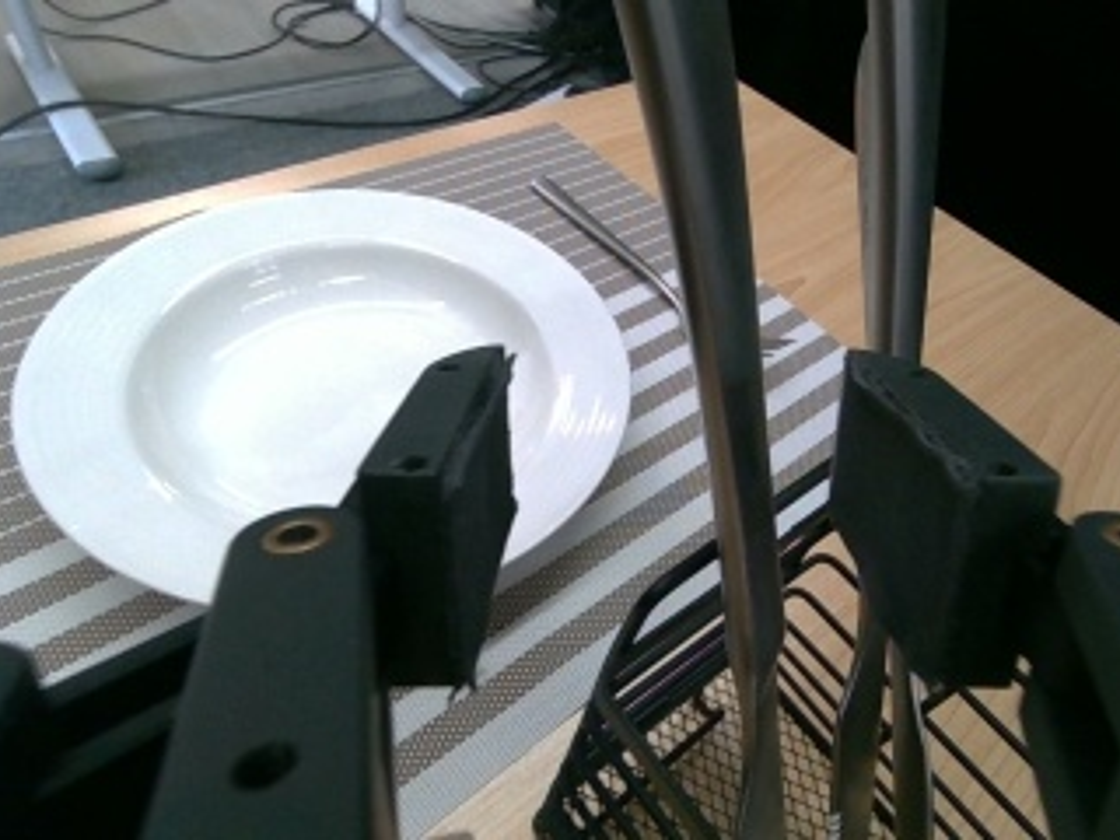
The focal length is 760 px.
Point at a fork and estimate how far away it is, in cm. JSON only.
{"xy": [547, 183], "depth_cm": 43.6}
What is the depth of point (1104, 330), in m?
0.443
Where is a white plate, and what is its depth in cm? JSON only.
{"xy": [225, 358], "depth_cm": 29.9}
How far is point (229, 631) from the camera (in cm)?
6.1
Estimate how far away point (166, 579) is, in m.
0.213
